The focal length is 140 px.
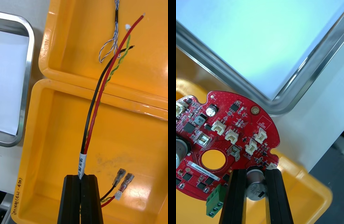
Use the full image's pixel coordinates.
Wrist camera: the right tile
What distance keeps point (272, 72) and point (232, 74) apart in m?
0.066

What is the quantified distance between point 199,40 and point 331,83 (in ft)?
0.792

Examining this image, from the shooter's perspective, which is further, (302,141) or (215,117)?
(302,141)

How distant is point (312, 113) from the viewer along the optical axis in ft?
0.872

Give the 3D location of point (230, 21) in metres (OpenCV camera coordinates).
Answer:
(-0.039, -0.130, 0.204)

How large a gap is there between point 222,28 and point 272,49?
0.083 metres

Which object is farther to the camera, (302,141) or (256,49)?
(302,141)

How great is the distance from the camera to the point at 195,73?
212 mm

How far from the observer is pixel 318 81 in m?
0.255

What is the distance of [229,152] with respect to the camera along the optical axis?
0.108 metres

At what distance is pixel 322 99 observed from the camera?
26.4 cm

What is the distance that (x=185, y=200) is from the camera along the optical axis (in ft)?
0.794

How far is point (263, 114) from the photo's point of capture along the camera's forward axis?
0.103 metres

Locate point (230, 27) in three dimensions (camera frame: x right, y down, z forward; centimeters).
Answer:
(-4.0, -12.2, 20.5)

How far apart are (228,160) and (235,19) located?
199 mm

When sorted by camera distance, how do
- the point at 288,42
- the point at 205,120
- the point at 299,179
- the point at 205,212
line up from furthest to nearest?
the point at 205,212 → the point at 288,42 → the point at 299,179 → the point at 205,120

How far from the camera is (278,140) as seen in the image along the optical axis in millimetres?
110
